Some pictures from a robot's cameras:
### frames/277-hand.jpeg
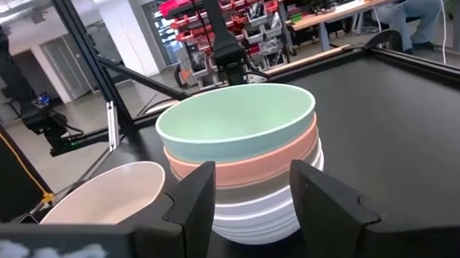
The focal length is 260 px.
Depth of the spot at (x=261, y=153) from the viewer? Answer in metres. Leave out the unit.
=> 0.20
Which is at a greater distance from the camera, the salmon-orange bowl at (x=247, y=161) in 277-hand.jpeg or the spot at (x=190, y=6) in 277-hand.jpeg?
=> spot at (x=190, y=6) in 277-hand.jpeg
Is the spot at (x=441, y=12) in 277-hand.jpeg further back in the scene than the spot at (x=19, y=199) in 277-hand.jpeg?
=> yes
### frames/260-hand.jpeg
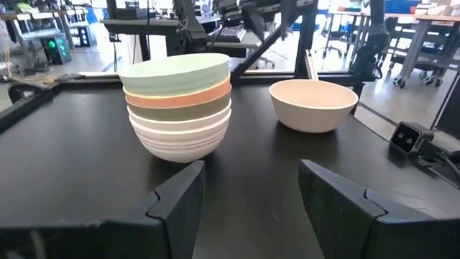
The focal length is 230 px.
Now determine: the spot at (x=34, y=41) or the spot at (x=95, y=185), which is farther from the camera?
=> spot at (x=34, y=41)
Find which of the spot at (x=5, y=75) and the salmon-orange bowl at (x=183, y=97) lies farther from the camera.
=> spot at (x=5, y=75)
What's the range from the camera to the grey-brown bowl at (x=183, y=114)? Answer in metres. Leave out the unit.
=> 0.30
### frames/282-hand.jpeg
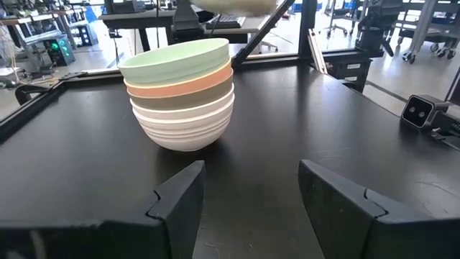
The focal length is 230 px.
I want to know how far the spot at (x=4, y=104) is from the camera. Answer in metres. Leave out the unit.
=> 2.90
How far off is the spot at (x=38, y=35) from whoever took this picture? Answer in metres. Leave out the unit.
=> 4.11
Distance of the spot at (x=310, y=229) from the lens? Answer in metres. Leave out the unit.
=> 0.24
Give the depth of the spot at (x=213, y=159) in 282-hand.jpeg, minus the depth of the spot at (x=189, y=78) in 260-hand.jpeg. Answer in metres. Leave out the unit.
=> 0.08
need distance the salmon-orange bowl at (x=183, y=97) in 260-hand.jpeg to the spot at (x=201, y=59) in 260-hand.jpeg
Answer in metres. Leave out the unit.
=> 0.13
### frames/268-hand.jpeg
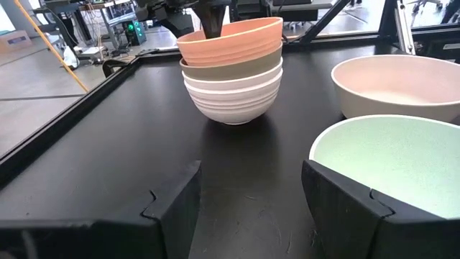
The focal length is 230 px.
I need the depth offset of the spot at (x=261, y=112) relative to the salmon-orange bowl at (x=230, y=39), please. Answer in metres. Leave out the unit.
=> 0.07
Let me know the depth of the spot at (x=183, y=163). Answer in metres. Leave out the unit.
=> 0.32
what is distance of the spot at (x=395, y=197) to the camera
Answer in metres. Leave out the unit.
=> 0.24
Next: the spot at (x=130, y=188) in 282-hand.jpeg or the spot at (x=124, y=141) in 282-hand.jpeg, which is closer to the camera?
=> spot at (x=130, y=188) in 282-hand.jpeg
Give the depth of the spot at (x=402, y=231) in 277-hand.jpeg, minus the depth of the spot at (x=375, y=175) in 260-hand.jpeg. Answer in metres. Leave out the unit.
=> -0.31
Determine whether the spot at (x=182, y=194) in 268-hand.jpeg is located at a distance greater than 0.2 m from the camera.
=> no
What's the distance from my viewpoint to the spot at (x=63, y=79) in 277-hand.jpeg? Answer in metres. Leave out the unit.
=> 4.83
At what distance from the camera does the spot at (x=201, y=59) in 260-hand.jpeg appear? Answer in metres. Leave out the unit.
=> 0.39
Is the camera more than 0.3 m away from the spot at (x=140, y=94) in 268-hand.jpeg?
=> yes
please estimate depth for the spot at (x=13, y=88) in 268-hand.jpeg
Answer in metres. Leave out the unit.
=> 3.40
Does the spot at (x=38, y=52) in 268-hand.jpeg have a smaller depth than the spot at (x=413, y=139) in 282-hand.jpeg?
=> no
